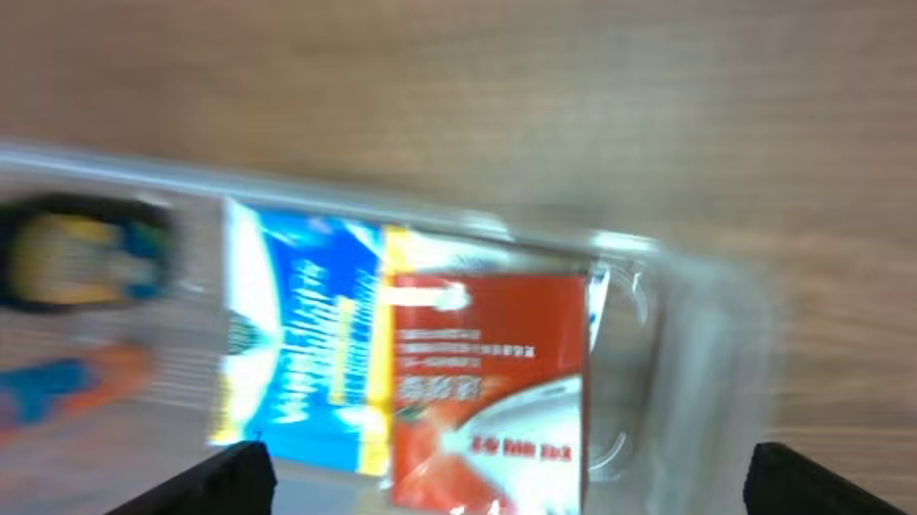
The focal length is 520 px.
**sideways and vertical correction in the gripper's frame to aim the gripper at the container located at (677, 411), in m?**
0.084 right; 0.088 down

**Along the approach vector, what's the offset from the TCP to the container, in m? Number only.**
0.128

